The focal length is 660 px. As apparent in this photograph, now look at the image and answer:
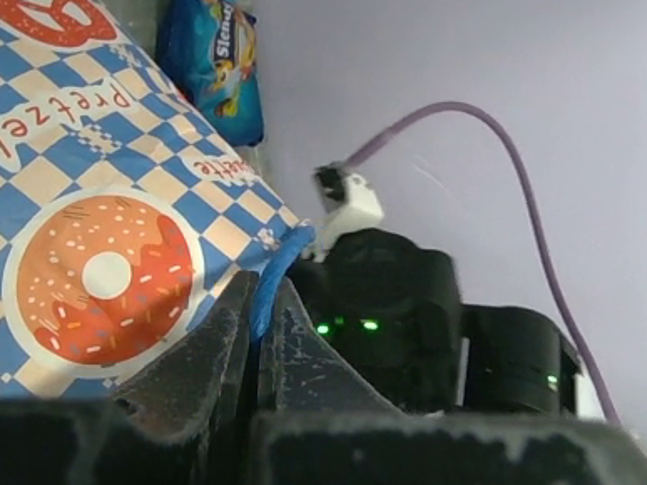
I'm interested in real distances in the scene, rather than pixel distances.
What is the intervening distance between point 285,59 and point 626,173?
46.3cm

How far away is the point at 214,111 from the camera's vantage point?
72.3 cm

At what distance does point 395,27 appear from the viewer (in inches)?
33.05

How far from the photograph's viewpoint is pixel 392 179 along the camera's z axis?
890 mm

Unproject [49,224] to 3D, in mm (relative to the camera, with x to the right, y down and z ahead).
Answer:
(-66, -4, 155)

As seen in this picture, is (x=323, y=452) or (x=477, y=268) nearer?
(x=323, y=452)

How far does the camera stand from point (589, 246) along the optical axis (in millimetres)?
827

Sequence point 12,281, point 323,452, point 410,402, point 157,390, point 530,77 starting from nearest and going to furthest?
point 323,452, point 157,390, point 12,281, point 410,402, point 530,77

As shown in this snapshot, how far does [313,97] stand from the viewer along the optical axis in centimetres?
90.3

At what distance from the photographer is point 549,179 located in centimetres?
81.9

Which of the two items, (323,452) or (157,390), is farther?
(157,390)

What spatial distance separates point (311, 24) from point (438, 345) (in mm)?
620

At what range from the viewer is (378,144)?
0.884 meters

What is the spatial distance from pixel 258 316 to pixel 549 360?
330mm

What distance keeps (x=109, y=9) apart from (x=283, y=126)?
1.192 ft

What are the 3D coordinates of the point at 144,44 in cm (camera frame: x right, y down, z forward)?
(-18.2, -20.2, 64.8)

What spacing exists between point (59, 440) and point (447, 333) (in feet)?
1.150

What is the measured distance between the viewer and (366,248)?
15.07 inches

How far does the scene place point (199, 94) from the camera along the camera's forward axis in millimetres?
663

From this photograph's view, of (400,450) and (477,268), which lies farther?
(477,268)

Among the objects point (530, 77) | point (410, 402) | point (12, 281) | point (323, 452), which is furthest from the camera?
point (530, 77)

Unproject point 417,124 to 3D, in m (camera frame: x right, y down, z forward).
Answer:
(0.122, -0.155, 0.859)

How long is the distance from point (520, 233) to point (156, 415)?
823 mm
